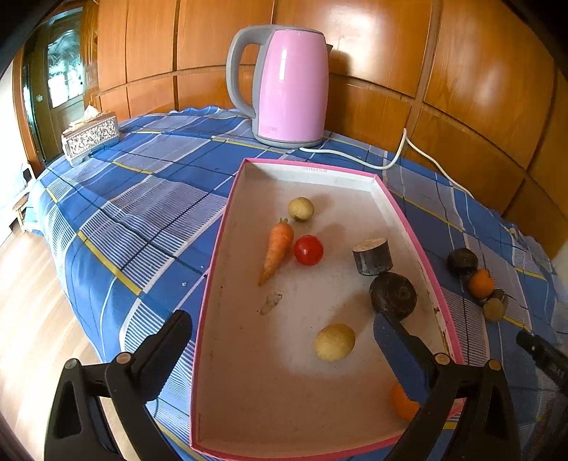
the red tomato physical width: 0.025 m
direct distance the pink kettle at (289, 89)–the pink-rimmed tray at (227, 227): 0.277 m
3D dist the carrot at (277, 248) to the orange at (403, 403): 0.155 m
